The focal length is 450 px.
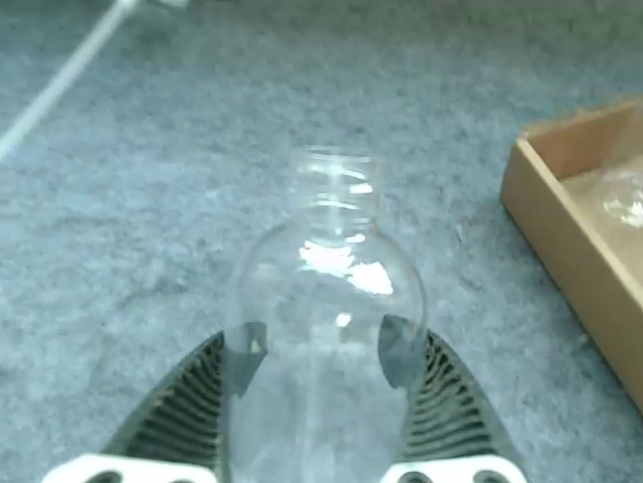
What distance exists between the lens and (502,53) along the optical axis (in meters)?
0.301

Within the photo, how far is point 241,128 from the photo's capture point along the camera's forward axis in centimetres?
28.1

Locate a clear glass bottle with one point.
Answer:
(328, 266)

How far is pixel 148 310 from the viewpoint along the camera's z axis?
21.8cm

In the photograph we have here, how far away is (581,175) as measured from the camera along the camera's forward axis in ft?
0.793

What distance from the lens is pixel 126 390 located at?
19.8cm

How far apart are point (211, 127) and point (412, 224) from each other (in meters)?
0.141

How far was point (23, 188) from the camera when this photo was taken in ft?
0.868

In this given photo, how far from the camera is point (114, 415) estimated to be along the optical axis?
19.3 centimetres

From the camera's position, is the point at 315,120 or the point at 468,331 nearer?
the point at 468,331

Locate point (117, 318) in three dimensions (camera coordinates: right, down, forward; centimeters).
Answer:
(-10.3, 3.6, 21.7)

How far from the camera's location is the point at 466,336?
0.202 m

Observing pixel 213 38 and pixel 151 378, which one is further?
pixel 213 38

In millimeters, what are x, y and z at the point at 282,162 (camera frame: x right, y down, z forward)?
(-30, -46, 264)

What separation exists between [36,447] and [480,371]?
18.8 centimetres

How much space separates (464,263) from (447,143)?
79 mm

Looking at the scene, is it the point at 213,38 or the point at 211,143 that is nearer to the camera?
the point at 211,143

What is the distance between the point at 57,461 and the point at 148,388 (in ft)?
0.140
